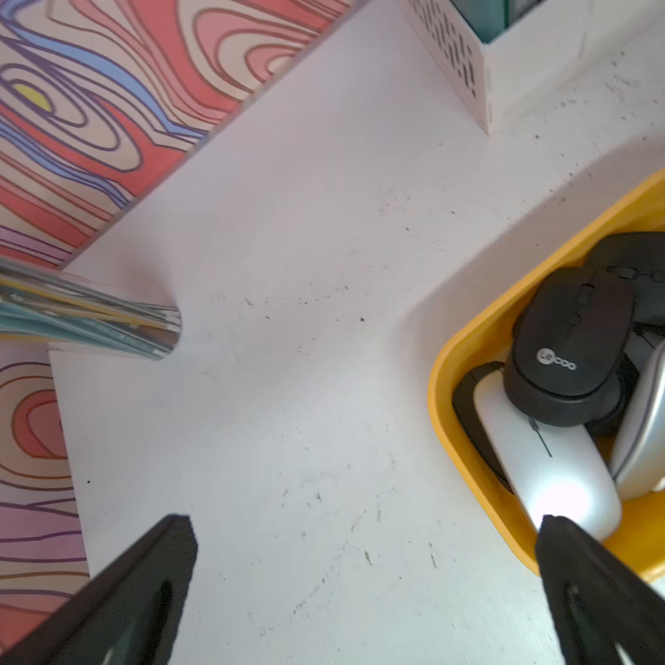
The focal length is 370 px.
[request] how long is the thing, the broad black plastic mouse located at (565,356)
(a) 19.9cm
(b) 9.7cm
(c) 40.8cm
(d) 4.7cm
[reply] (b)
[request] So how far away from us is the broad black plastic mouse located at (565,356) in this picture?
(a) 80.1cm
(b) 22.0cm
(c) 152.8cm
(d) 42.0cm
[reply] (b)
